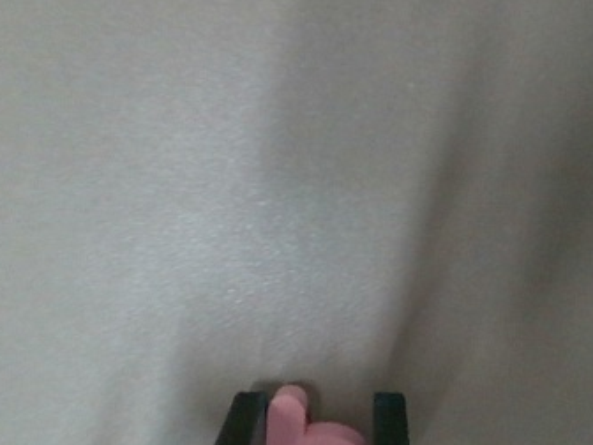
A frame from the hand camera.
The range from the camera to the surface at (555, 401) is 6 inches.
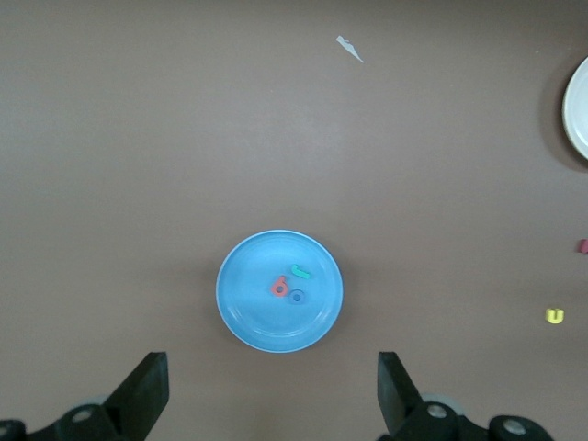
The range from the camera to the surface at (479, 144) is 22 inches.
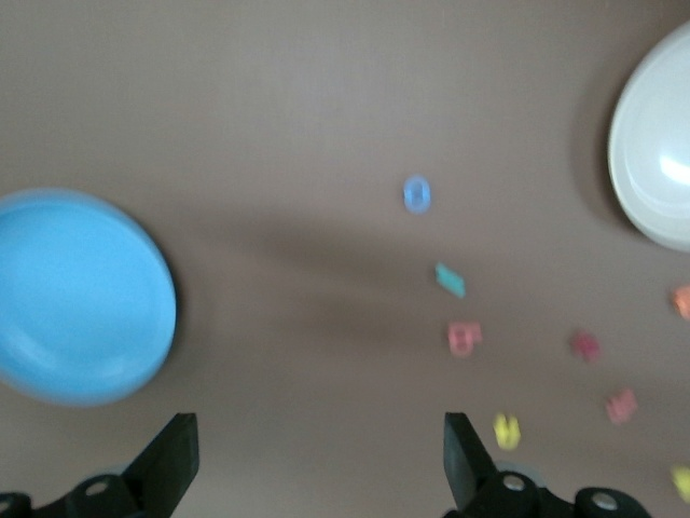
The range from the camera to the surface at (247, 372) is 17 inches.
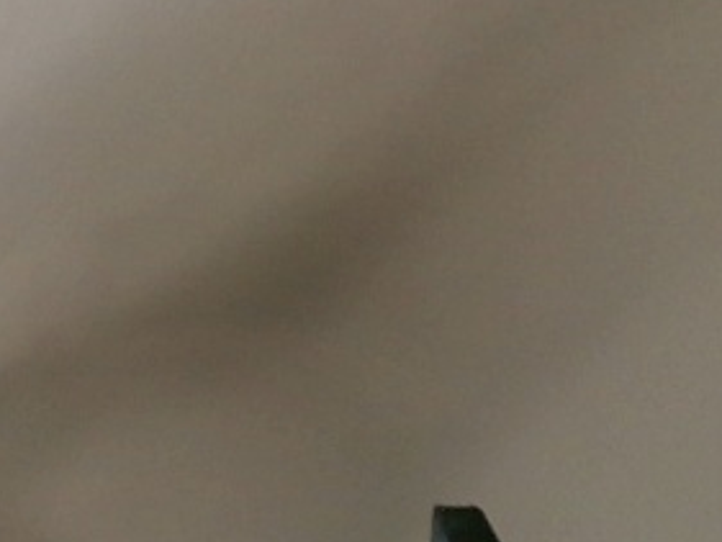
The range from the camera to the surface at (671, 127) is 11 inches.
